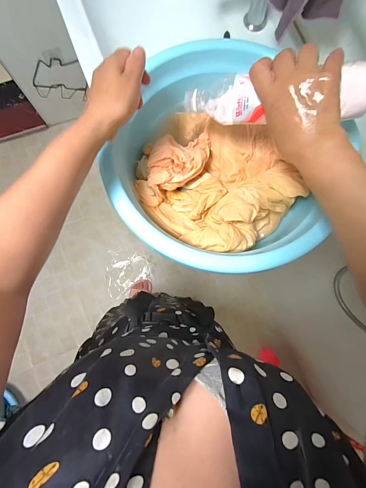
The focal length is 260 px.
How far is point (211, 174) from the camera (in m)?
0.41
